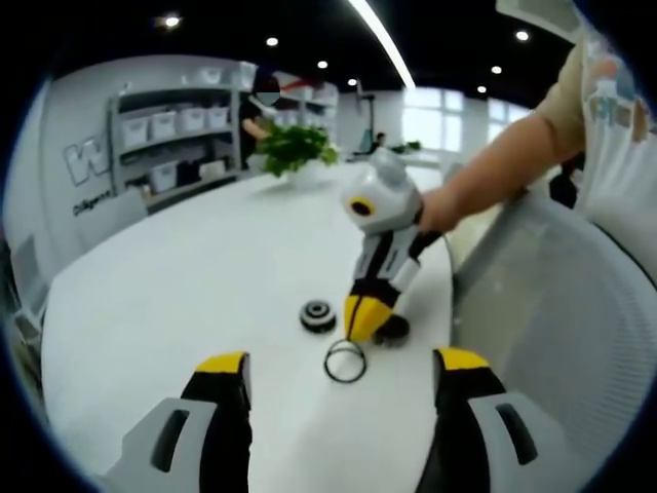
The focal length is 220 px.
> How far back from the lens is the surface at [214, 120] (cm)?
That's 167.8 centimeters.
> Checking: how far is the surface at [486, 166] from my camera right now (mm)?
221 millimeters, roughly.
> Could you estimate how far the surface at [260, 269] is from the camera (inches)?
It's about 14.4 inches away.
